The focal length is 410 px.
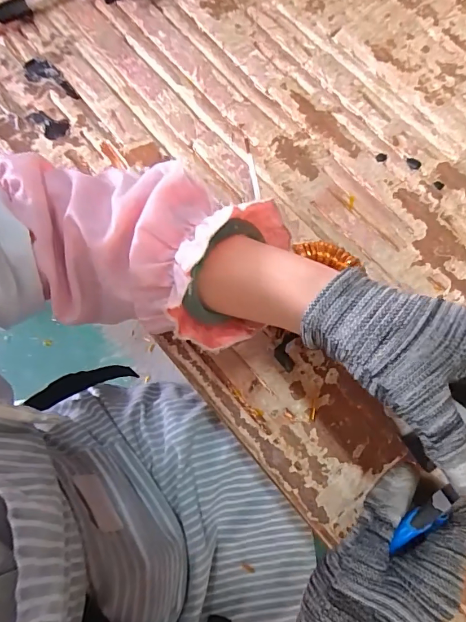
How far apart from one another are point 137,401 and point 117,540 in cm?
15.4

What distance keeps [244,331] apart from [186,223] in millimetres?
79

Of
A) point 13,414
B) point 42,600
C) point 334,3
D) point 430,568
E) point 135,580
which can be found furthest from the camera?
point 334,3

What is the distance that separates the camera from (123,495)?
15.65 inches

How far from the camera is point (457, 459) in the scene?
164mm

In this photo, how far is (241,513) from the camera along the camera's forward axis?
1.401 feet

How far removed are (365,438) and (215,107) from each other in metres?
0.336

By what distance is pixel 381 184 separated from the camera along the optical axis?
0.372m

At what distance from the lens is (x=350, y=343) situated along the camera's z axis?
0.195 meters

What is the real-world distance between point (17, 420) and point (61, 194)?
148 millimetres

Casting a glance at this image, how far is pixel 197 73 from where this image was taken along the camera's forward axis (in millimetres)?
438

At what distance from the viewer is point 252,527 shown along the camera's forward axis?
425 mm

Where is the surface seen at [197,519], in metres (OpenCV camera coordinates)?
(-0.033, 0.217, 0.412)

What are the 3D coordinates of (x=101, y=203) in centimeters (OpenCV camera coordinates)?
(-7.8, -6.4, 28.5)

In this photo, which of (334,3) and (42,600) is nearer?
(42,600)

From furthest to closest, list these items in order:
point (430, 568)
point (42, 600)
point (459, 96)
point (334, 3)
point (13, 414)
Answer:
point (334, 3), point (459, 96), point (13, 414), point (42, 600), point (430, 568)

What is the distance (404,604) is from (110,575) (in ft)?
0.831

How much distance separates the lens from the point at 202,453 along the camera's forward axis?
43.8 centimetres

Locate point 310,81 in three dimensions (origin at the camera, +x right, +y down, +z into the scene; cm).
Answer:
(8.0, -21.7, 41.8)

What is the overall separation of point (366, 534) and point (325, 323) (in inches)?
4.39

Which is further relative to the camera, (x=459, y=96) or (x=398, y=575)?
(x=459, y=96)

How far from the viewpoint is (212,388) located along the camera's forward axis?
33.0 cm

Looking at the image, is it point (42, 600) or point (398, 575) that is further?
point (42, 600)
